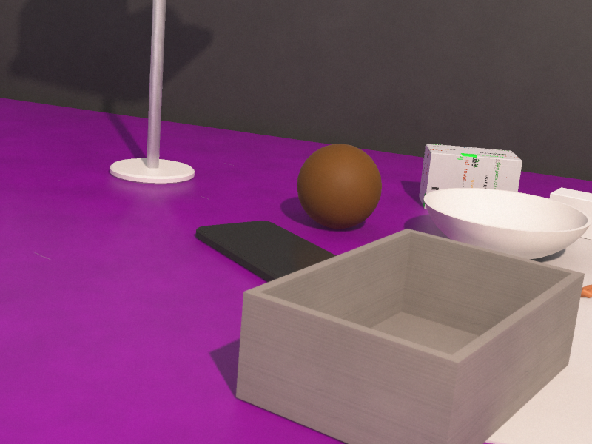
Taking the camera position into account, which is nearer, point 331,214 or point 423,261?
point 423,261

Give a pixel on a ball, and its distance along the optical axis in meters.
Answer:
(339, 186), 0.739 meters

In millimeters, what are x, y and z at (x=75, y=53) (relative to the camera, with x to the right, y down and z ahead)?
(-309, -236, 1270)

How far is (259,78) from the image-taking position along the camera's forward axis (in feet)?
3.925

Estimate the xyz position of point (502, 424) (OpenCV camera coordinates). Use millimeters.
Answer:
(104, 102, 454)

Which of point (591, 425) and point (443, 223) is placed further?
point (443, 223)

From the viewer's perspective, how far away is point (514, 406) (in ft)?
1.523

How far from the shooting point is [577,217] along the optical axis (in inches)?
29.91

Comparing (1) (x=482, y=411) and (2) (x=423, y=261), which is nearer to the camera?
(1) (x=482, y=411)

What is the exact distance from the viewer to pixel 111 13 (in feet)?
4.065

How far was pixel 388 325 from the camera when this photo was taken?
0.562 m

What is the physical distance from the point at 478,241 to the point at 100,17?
2.432 feet

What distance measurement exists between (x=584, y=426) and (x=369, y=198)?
0.327 meters

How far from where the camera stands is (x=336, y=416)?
425mm

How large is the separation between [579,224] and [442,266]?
0.773 ft

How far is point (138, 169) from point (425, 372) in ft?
1.844

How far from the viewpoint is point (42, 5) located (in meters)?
1.268

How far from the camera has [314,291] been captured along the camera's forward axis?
489 millimetres

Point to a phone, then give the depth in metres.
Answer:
(263, 248), 0.682 metres
